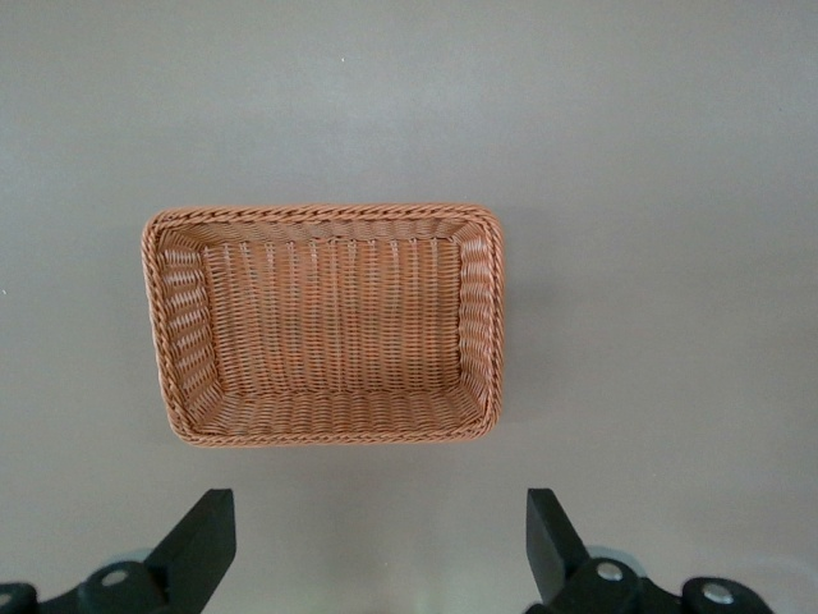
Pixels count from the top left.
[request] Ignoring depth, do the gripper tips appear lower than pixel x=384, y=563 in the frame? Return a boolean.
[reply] false
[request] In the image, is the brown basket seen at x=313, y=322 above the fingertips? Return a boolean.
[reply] true
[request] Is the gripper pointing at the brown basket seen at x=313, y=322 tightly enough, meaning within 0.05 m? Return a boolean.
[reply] false
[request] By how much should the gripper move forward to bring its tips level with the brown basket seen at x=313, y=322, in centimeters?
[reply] 38.3 cm
